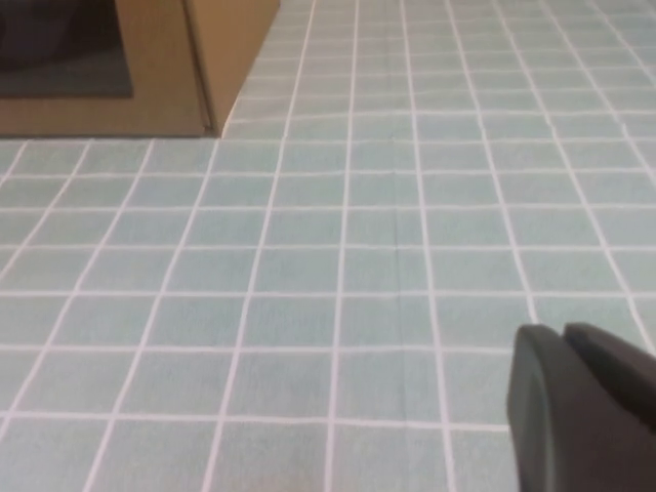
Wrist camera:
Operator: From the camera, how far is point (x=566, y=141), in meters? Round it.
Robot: It's roughly 0.41 meters from the lens.
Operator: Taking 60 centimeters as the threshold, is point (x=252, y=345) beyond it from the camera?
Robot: No
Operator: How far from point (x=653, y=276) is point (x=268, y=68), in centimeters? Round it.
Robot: About 34 centimeters.
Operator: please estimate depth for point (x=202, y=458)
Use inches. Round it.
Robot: Maybe 10 inches.
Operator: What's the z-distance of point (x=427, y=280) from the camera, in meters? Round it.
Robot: Roughly 0.32 meters.
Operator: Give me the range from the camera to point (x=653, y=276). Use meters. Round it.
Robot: The camera is 0.31 meters from point (x=653, y=276).
